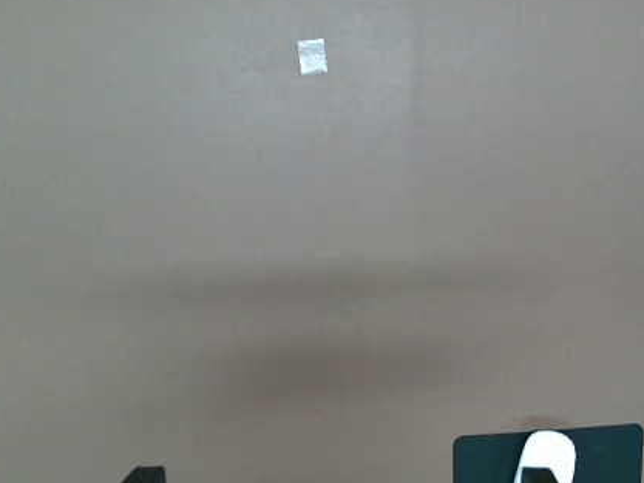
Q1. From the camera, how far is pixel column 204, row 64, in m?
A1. 0.554 meters.

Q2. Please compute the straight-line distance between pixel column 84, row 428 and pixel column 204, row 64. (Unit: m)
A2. 0.372 meters.

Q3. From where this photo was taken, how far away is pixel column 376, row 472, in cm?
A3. 61.2 centimeters.

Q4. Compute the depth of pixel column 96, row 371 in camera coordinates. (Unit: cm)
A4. 60.1 centimeters.

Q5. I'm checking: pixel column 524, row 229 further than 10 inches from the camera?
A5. Yep.

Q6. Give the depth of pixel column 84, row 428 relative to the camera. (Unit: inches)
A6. 24.0 inches.

